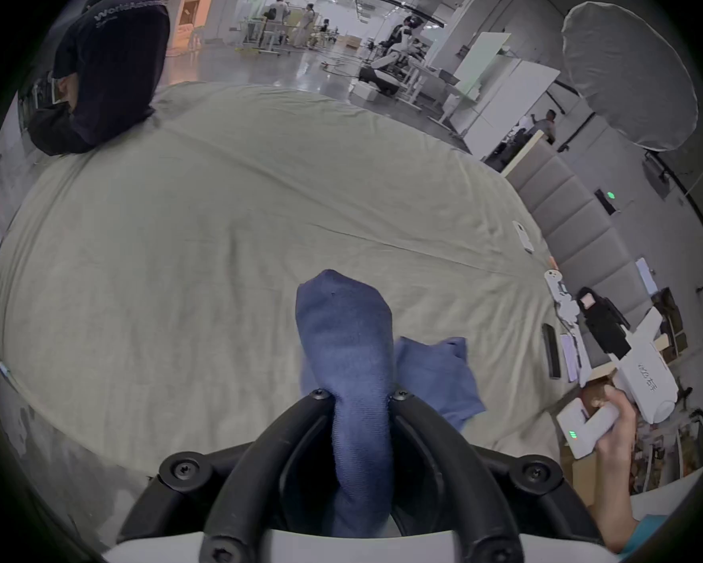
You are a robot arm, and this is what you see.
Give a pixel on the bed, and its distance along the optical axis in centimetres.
(x=187, y=243), 27.4 cm
